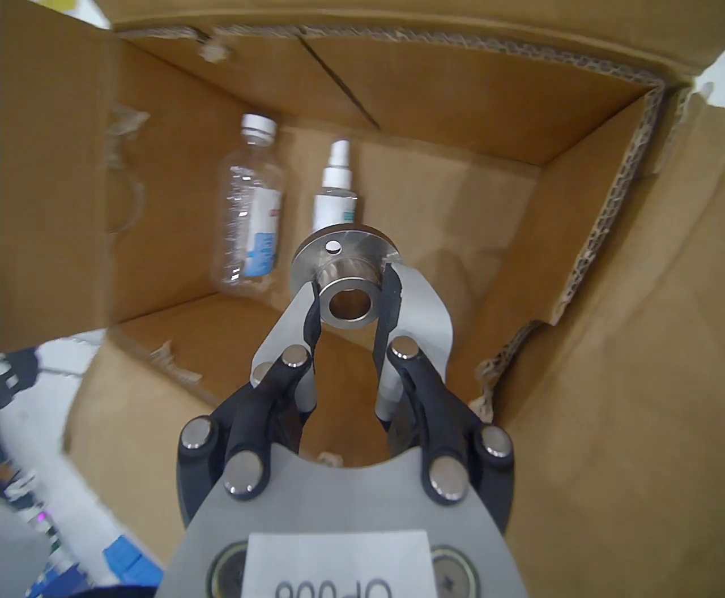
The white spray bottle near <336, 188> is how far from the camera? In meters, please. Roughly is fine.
0.25 meters
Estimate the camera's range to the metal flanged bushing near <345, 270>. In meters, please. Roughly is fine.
0.13 meters
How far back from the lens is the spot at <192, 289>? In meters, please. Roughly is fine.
0.28 meters
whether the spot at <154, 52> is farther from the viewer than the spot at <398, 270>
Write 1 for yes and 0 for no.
1
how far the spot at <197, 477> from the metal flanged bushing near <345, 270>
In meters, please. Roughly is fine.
0.09 meters
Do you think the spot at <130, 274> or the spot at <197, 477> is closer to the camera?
The spot at <197, 477>
